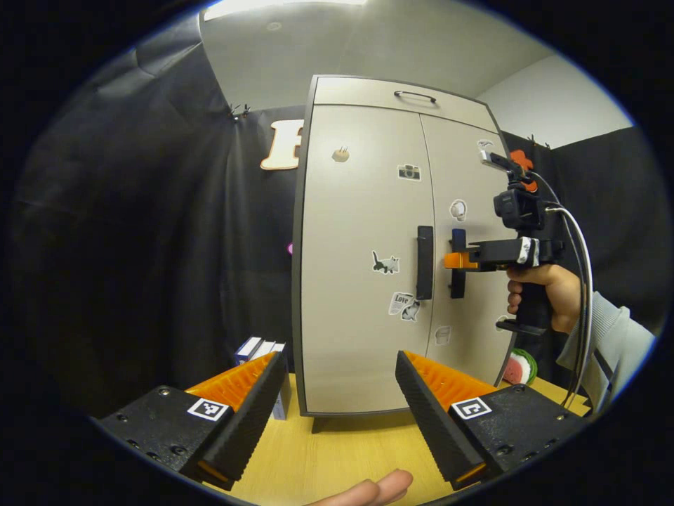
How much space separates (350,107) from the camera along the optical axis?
1.326 feet

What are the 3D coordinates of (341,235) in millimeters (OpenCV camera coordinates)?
(8, -35, 387)

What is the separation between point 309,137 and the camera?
0.392 meters

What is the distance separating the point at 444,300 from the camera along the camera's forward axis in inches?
15.48

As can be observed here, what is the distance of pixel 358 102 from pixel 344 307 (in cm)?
50.4

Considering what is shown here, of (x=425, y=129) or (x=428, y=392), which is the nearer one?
(x=428, y=392)

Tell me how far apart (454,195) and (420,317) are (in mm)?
287

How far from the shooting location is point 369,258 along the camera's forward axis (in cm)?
39.0

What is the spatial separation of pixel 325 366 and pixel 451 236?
377 millimetres

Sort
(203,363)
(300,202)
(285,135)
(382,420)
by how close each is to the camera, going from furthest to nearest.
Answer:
(285,135)
(203,363)
(382,420)
(300,202)

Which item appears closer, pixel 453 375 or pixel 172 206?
pixel 453 375

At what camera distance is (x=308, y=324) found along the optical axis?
382mm

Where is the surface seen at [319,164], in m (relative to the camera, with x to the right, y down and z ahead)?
(-0.034, -0.187, 0.389)

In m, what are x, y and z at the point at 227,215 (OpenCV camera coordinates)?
(-0.442, -0.174, 0.825)

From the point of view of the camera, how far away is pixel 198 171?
0.616 metres

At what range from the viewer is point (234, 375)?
0.099 metres

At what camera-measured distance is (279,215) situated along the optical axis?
0.848m

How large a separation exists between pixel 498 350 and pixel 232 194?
107.8cm

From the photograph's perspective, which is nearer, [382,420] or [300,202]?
[300,202]

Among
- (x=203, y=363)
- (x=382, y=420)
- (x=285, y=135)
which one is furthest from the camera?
(x=285, y=135)

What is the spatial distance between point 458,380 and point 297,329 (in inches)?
13.09

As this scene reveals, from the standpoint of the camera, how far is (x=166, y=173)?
1.450ft

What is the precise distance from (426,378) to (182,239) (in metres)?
0.731
